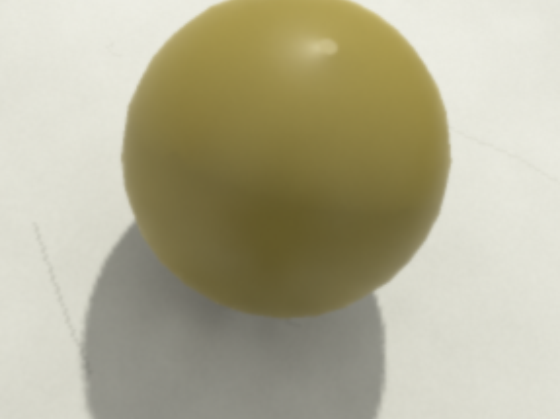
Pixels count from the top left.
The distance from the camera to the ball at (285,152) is 115 millimeters.
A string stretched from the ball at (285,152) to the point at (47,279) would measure 55 millimeters.
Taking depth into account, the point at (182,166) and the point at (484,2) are 114 millimeters apart.
